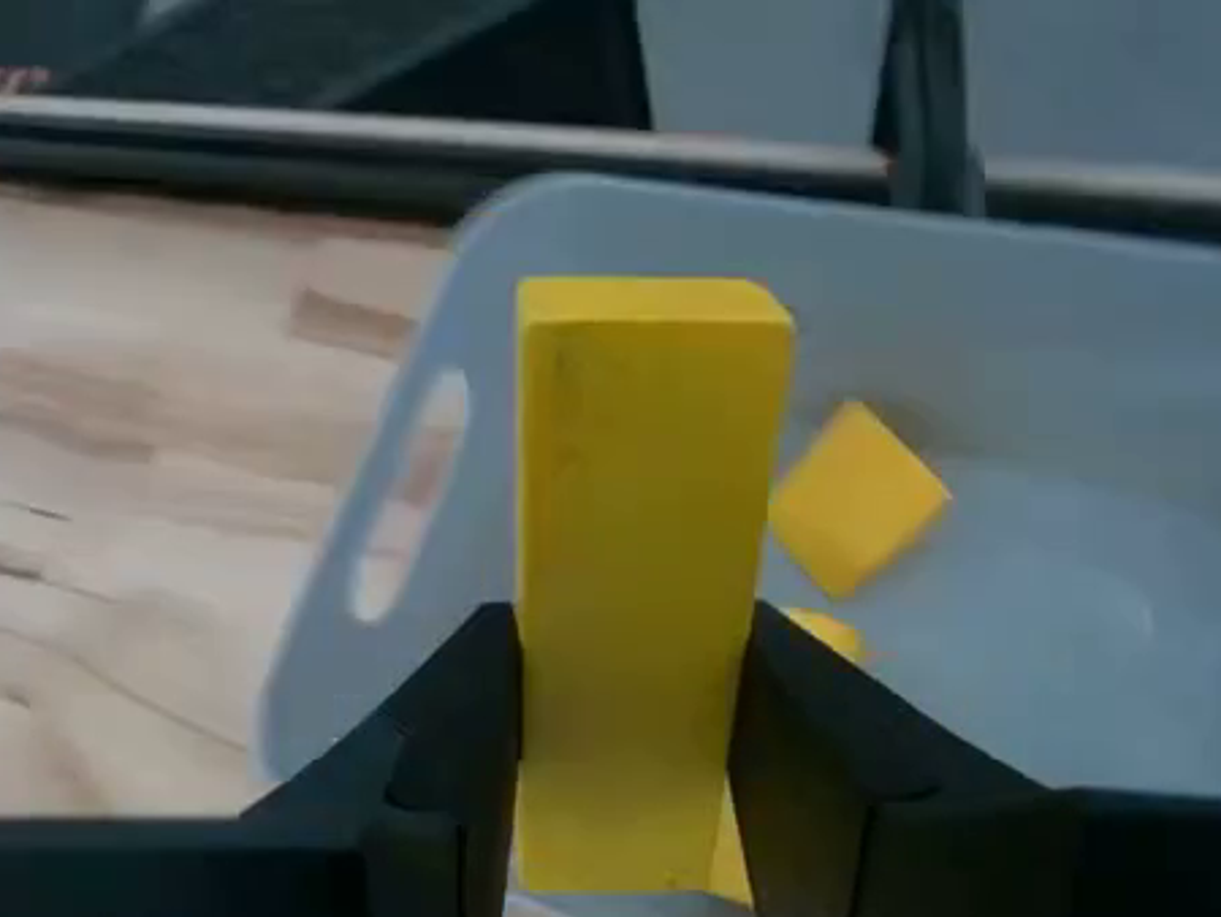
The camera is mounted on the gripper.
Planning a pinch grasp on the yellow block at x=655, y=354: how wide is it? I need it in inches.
0.9 inches.
